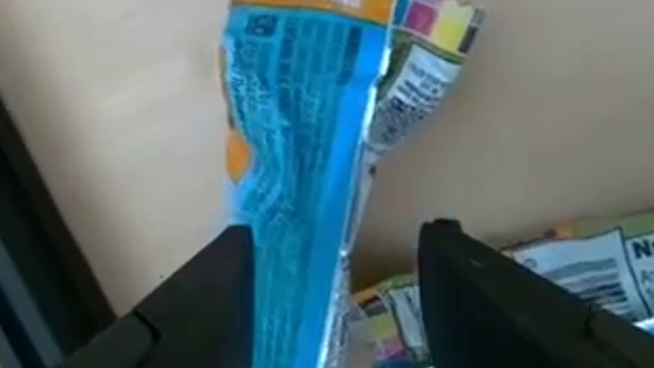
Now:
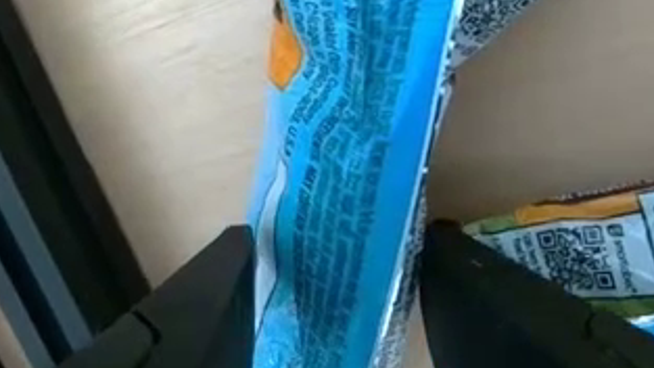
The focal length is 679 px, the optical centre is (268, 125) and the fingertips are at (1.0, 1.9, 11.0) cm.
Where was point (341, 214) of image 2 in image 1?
[282, 284]
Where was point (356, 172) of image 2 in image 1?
[292, 253]
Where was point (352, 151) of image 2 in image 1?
[288, 236]
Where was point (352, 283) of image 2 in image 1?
[292, 339]
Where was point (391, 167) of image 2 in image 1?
[319, 247]
